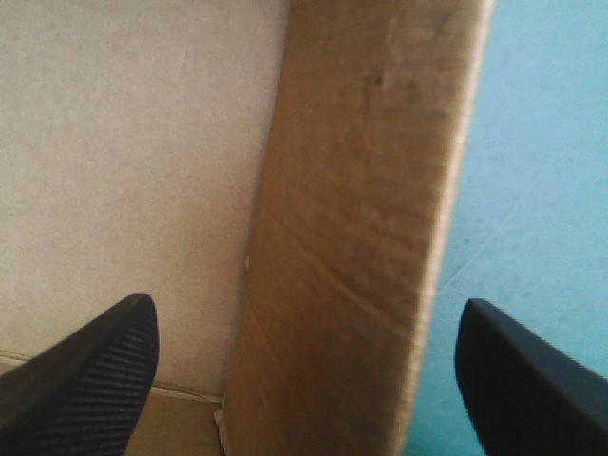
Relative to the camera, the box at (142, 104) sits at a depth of 0.17 m.
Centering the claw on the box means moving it 0.06 m to the left and 0.05 m up.
